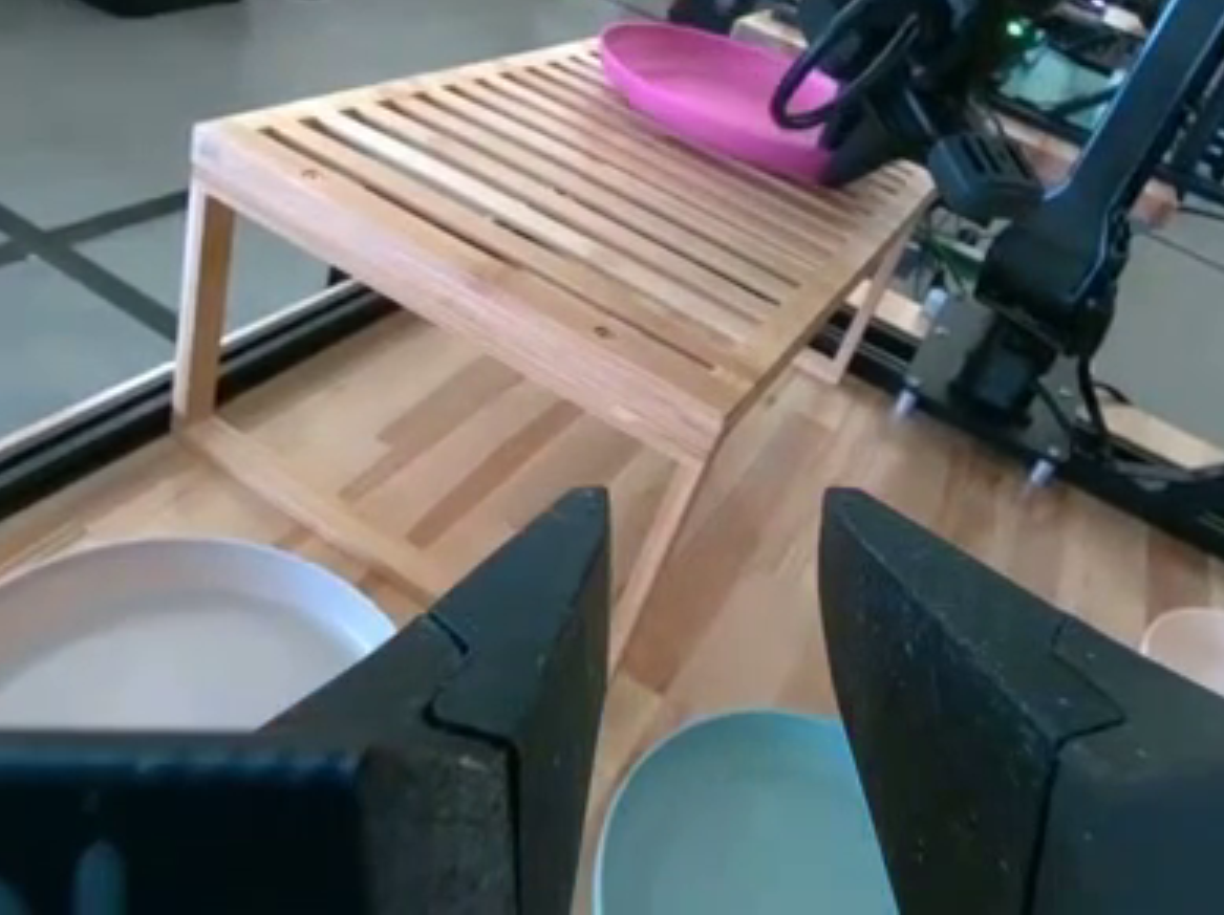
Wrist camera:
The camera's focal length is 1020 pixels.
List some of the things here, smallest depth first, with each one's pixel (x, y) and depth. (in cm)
- teal bowl: [744, 812]; 42.2 cm
- wooden slatted rack: [659, 287]; 42.5 cm

